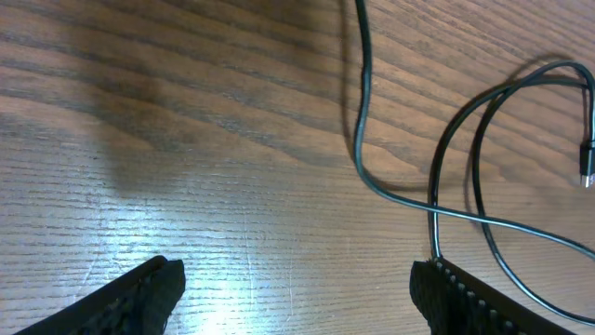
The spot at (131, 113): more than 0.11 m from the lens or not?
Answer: yes
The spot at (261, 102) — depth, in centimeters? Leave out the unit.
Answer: 15.4
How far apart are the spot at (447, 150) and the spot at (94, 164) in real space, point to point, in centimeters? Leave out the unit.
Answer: 20.7
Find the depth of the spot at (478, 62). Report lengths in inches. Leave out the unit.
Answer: 7.9
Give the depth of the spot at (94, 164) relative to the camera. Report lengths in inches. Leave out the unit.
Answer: 5.2
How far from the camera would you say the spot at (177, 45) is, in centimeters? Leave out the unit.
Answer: 13.5
